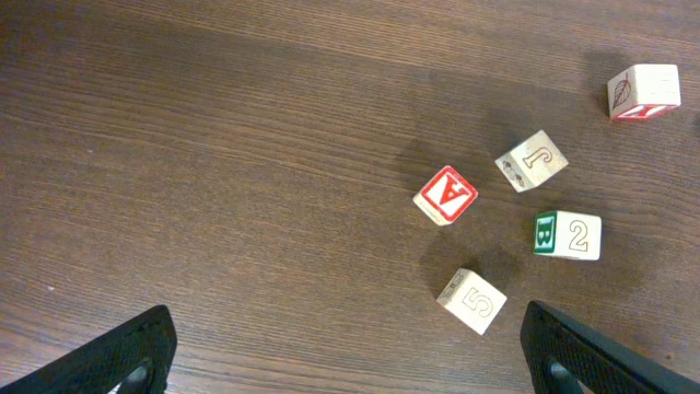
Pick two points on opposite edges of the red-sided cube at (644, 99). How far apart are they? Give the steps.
True span ≈ 4.2 cm
Opposite edges: (644, 64), (644, 119)
Span in the image = 119 - 64 = 55 px
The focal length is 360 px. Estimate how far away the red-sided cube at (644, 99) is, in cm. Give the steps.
Distance = focal length × true span / span in the image = 360 × 4.2 / 55 = 27.5 cm
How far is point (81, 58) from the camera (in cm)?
29.3
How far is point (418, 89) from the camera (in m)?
0.288
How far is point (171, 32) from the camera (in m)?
0.296
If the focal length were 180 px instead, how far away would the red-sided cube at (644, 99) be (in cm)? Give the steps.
Distance = focal length × true span / span in the image = 180 × 4.2 / 55 = 13.7 cm
